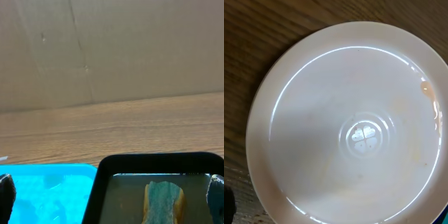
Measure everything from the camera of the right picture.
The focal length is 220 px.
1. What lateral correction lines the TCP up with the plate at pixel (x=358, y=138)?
0.6 in right, roughly.
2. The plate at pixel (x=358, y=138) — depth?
7.7 in.
